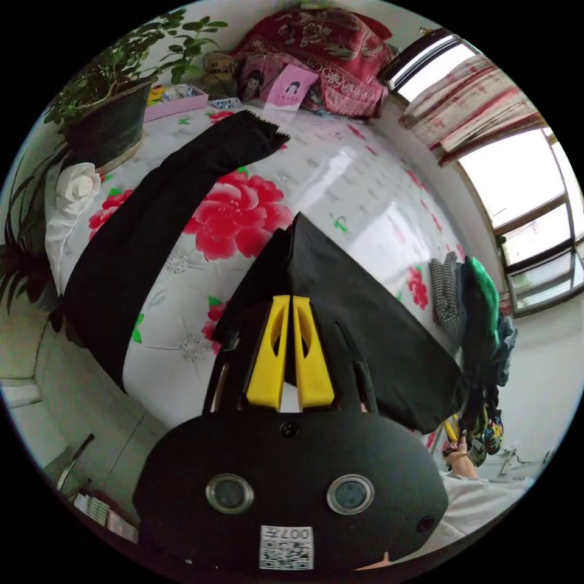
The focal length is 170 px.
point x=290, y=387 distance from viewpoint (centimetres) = 26.2
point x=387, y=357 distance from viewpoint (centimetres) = 36.7
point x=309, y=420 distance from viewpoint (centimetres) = 4.9
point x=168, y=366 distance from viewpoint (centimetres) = 19.0
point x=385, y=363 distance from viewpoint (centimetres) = 35.9
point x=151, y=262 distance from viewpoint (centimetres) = 20.6
